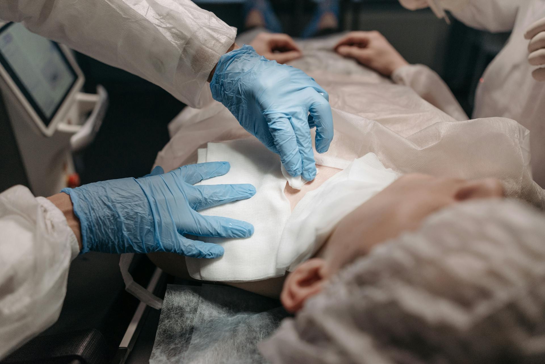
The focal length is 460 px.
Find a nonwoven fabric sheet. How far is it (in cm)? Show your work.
Location: (249, 211)
Edge pixels: (238, 280), (254, 138)
Size in the image = sqrt((254 - 238)^2 + (280 - 138)^2) = 143 px
True size ≈ 16.5 cm
Depth = focal length * true size / size in the image = 460 * 16.5 / 143 = 53.1 cm
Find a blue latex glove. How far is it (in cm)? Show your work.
Location: (159, 212)
Edge pixels: (77, 215), (254, 193)
Size in the image = sqrt((254 - 77)^2 + (215 - 193)^2) = 178 px
True size ≈ 19.7 cm
Depth = focal length * true size / size in the image = 460 * 19.7 / 178 = 50.9 cm
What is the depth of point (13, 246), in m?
0.43
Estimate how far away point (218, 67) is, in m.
0.62
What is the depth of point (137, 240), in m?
0.51
